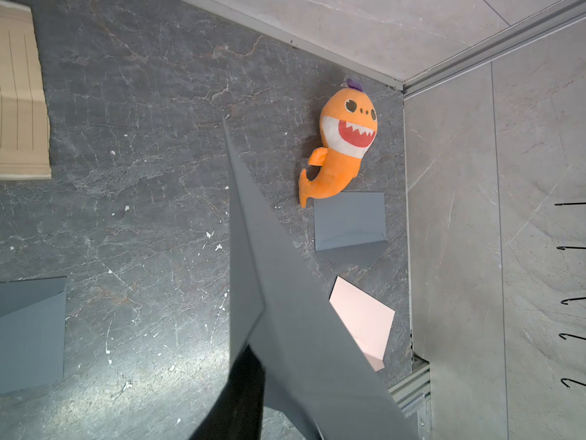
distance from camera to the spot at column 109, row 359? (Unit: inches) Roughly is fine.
It's roughly 13 inches from the lens.
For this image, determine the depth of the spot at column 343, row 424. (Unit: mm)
Its depth is about 79 millimeters.
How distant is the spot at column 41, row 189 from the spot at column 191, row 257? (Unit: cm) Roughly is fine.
Looks like 18 centimeters.
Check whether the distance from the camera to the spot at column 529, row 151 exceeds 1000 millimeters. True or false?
False
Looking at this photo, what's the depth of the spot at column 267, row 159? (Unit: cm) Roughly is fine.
That's 44 centimeters.
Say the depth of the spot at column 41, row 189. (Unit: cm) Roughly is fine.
Estimated at 29 centimeters.
